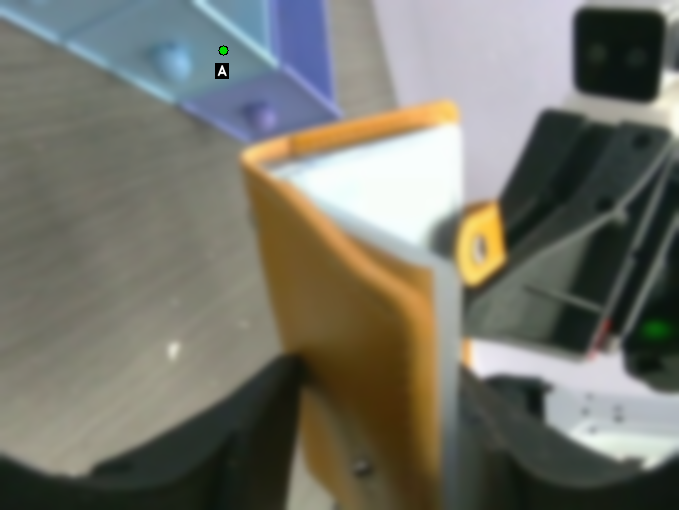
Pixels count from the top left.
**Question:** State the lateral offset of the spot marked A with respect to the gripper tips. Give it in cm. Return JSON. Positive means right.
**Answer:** {"right_cm": -7.4}

